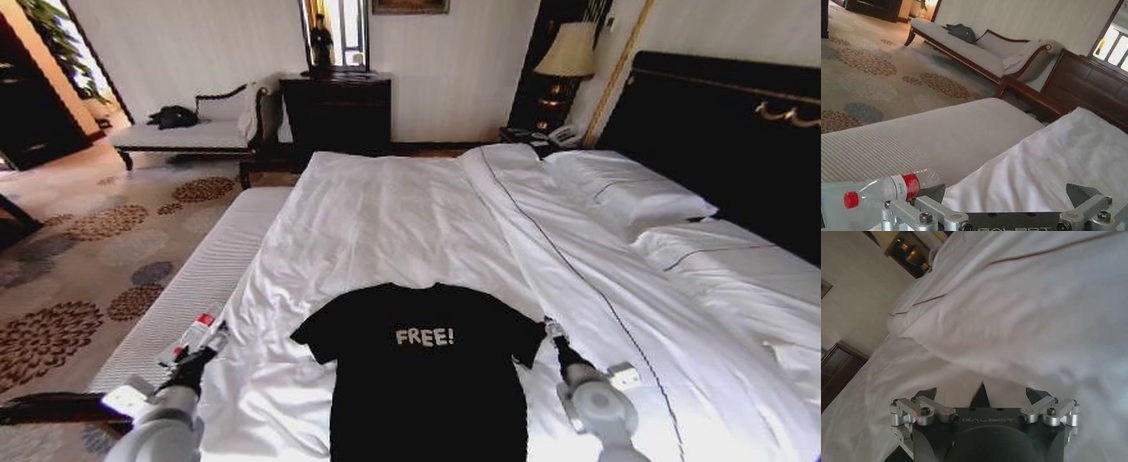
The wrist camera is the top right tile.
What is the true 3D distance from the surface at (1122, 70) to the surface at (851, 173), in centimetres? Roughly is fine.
about 330 cm
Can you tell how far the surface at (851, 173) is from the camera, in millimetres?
about 653 mm
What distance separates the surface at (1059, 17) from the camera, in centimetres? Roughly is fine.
about 343 cm
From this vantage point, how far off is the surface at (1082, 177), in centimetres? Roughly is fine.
about 72 cm
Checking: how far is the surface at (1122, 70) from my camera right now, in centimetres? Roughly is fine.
about 312 cm
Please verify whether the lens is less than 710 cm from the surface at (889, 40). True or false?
true
